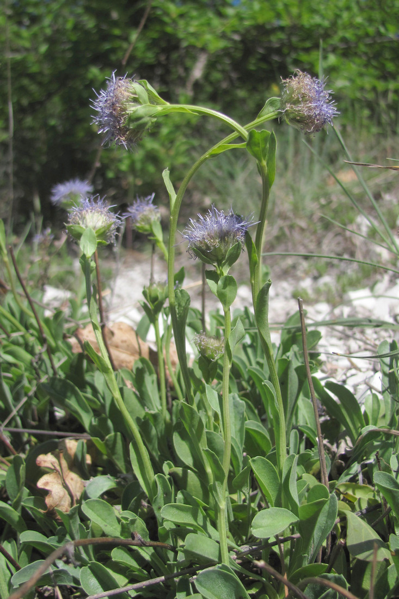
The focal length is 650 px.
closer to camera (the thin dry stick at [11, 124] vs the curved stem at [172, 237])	the curved stem
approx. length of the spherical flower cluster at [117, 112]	1.8 cm
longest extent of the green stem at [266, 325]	8.0 cm
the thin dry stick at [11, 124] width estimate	0.2 cm
